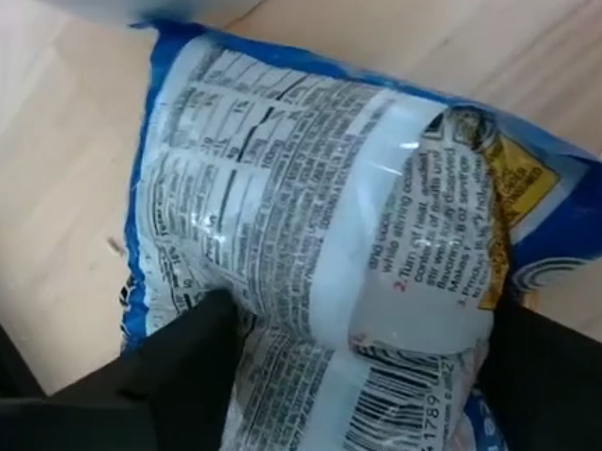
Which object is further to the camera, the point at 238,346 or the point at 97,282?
the point at 97,282

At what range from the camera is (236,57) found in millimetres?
86

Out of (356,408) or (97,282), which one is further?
(97,282)

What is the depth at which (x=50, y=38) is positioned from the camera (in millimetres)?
131

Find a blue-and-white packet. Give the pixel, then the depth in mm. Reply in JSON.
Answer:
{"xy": [338, 271], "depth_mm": 74}

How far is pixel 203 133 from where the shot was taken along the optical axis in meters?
0.082

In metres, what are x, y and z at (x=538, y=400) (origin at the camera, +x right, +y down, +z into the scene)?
(0.041, 0.030, 0.076)

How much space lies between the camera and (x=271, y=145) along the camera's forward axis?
7.6cm

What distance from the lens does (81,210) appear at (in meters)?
0.141

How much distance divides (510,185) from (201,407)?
0.215 feet

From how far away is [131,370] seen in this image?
0.067 metres

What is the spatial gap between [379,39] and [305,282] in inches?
2.43

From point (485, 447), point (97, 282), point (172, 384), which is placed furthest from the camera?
point (97, 282)

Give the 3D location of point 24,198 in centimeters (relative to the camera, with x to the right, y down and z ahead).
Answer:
(-8.9, -0.9, 14.7)

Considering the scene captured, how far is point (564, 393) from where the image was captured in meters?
0.069

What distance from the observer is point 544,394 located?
0.074 meters

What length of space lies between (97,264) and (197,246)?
2.92 inches

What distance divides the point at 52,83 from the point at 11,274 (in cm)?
6.8
